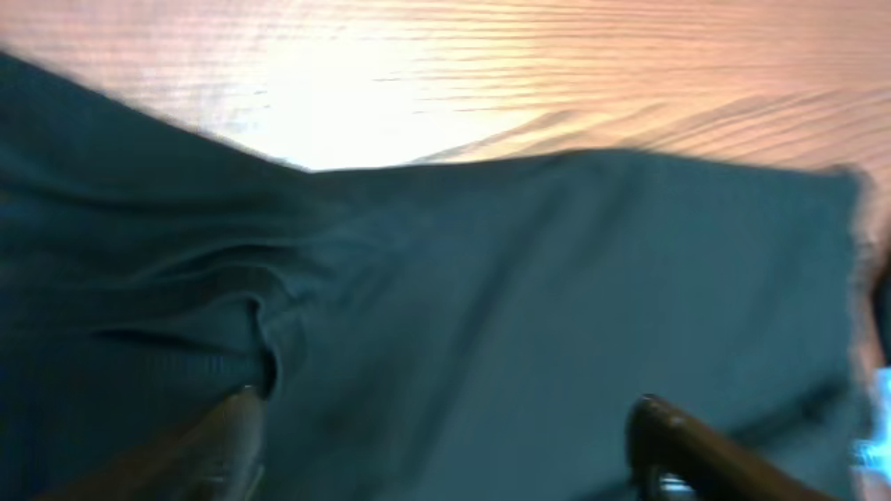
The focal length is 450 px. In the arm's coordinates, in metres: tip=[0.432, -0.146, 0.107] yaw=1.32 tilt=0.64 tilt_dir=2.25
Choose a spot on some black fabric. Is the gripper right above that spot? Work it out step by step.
Black fabric: pixel (453, 306)
Where the gripper would land: (342, 337)
Offset right in the picture ~ 0.053 m
Offset up in the picture ~ 0.011 m
Picture right, in the arm's axes = (cos(yaw), sin(yaw)) = (cos(1.32), sin(1.32)) = (0.248, 0.969)
Picture up, in the arm's axes = (-sin(yaw), cos(yaw)) = (-0.969, 0.248)
Move = offset right * picture right + offset up * picture up = 0.053 * (0.248, 0.969) + 0.011 * (-0.969, 0.248) = (0.002, 0.054) m
New position = tip + move = (0.432, -0.146) + (0.002, 0.054) = (0.434, -0.092) m
Length of the move = sqrt(0.002**2 + 0.054**2) = 0.054 m
Lined up (within 0.02 m)? 0.054 >= 0.02, so no
